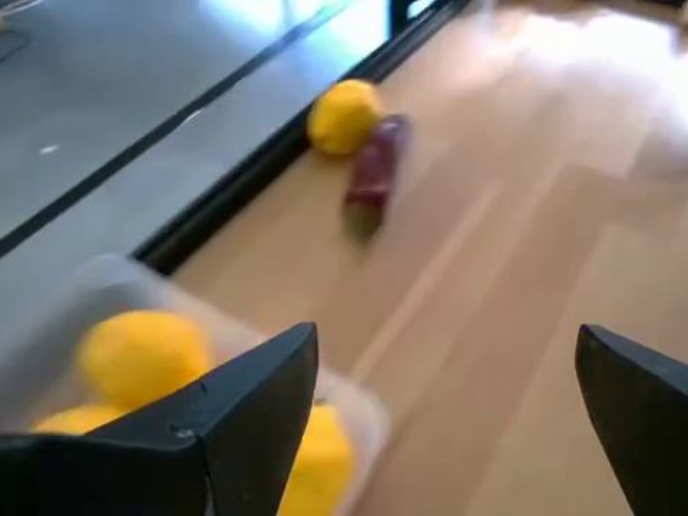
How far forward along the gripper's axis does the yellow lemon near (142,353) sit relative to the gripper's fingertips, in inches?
4.1 in

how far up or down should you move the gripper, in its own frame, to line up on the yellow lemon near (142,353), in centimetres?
Down: 6.5 cm

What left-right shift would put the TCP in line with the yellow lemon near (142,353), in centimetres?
Left: 14.4 cm

